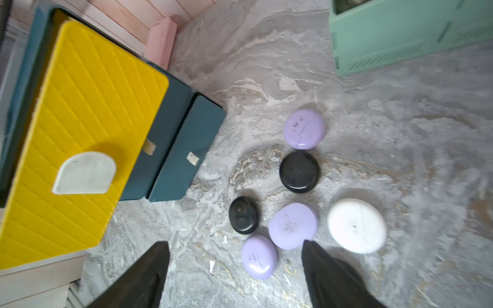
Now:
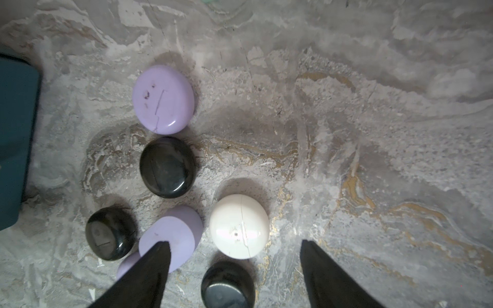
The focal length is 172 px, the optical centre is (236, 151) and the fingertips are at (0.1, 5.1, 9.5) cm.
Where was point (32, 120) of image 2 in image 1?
[213, 138]
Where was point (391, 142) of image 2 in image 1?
out of view
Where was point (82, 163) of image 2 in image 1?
[233, 166]
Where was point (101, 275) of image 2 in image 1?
[223, 250]
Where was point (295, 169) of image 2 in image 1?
[412, 186]
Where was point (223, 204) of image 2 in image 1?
[342, 203]
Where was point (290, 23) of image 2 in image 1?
[405, 84]
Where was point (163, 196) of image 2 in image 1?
[294, 190]
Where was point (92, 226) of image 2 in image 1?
[236, 204]
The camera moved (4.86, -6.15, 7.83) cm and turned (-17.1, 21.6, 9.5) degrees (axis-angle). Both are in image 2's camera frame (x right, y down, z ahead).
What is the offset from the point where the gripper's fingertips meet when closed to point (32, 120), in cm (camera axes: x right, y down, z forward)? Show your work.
Match in image 1: (213, 138)
Lens distortion: small
With the camera's turn undone = (213, 138) rotated by (17.1, -21.6, -9.5) degrees = (128, 88)
Disparity in x = 128 - 32 = 96 px
Pixels from centre = 128 - 236 = -108 px
Depth = (focal length × move right - pixels from centre × move ahead) / disparity = (172 × 4.86 - (-108) × 7.83) / 96 = (835.92 - (-845.64)) / 96 = 1681.56 / 96 = 17.5 cm
Right of the camera ≈ -20.8 cm
Down from the camera ≈ -3.0 cm
From the fingertips = (right, down, depth) - fingertips = (-20.8, -3.0, 17.5) - (0.1, 5.1, 9.5) = (-20.9, -8.1, 8.0) cm
Is that point where the fingertips would close? no
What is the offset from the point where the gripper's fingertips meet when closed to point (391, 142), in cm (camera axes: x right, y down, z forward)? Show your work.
Match in image 1: out of view, so can't triangulate
Depth by eye ≈ 11.8 cm
Right of the camera = (x - centre x) × depth / focal length = (391 - 236) × 11.8 / 172 = 10.6 cm
Down from the camera = (y - centre y) × depth / focal length = (142 - 151) × 11.8 / 172 = -0.6 cm
From the fingertips = (right, down, depth) - fingertips = (10.6, -0.6, 11.8) - (0.1, 5.1, 9.5) = (10.5, -5.7, 2.3) cm
Is that point where the fingertips would close? no
